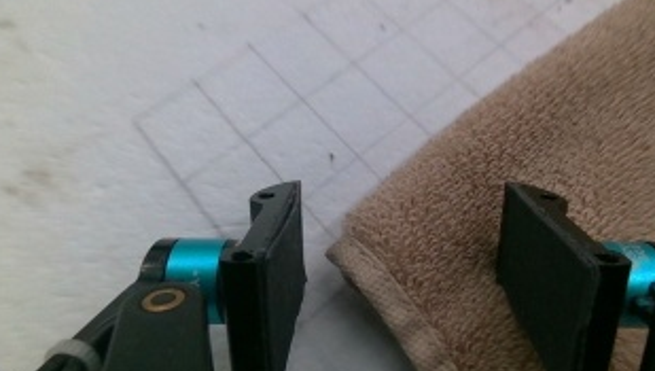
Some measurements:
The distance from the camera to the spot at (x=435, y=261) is ninety-one millimetres.
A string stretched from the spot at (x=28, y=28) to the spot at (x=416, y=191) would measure one hundred twenty-four millimetres.
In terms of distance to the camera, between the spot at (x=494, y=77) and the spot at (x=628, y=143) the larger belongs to the spot at (x=494, y=77).
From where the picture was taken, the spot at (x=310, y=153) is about one hundred twenty-three millimetres away.
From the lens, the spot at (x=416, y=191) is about ninety-six millimetres away.
